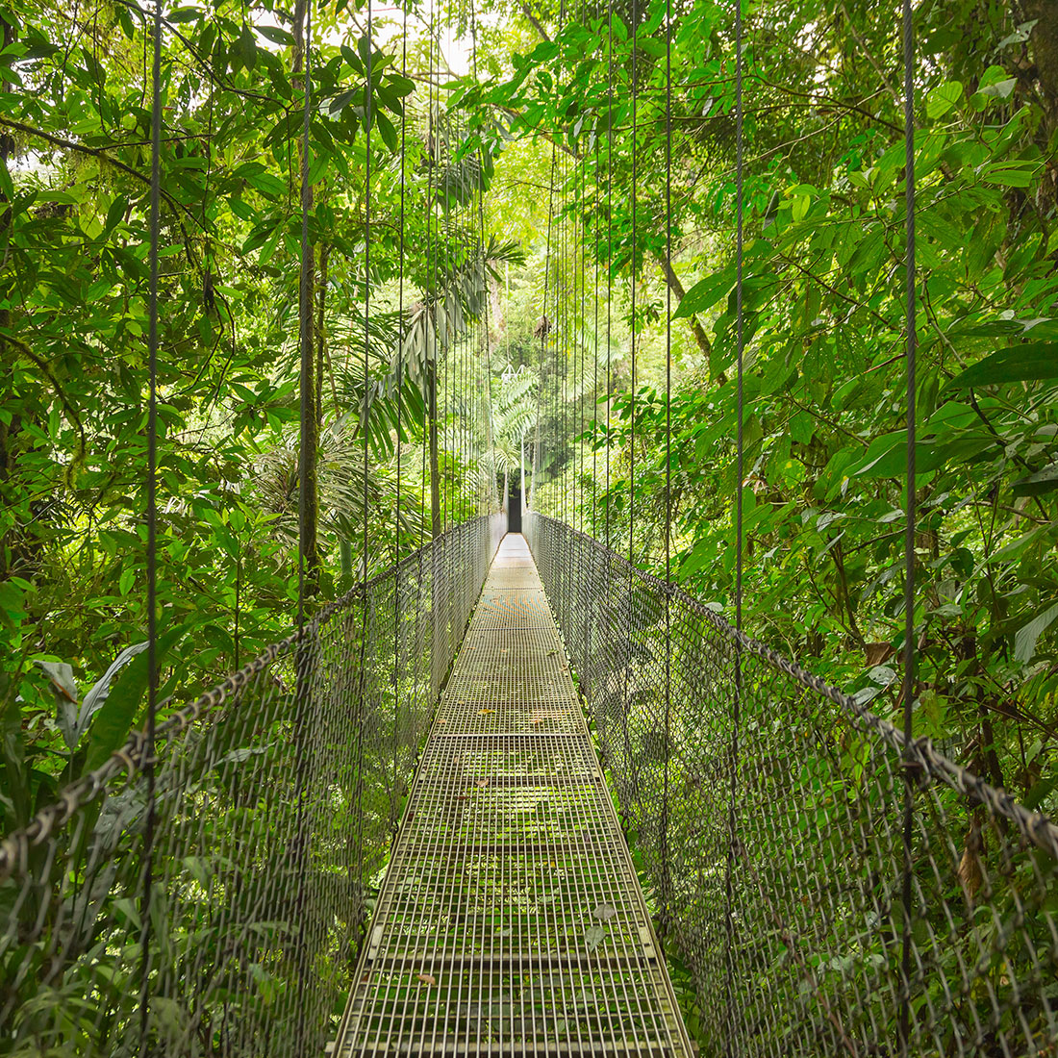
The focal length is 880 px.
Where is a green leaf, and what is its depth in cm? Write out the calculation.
Position in the image: (124, 704)
Endpoints: (85, 770), (181, 624)
Apparent span = √((181 - 85)² + (770 - 624)²) = 175 px
Real span ≈ 44.4 cm
Distance from the camera = focal length · real span / apparent span = 880 · 44.4 / 175 = 223.3 cm
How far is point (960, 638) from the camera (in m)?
2.85
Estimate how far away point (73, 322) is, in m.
3.13
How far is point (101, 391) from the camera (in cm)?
333.4
